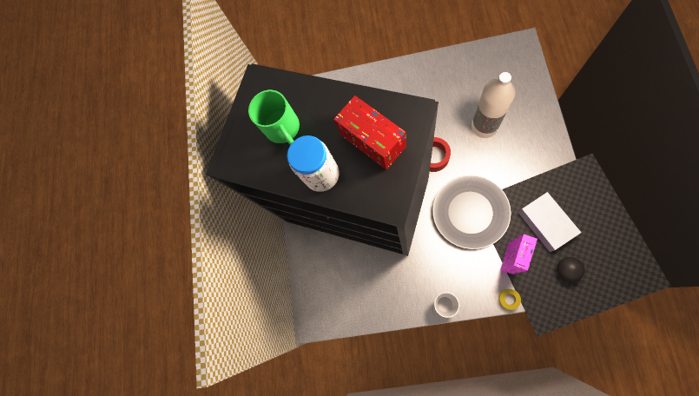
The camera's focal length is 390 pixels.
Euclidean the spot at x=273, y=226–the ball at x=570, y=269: 3ft
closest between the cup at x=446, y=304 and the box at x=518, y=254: the box
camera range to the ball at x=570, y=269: 4ft
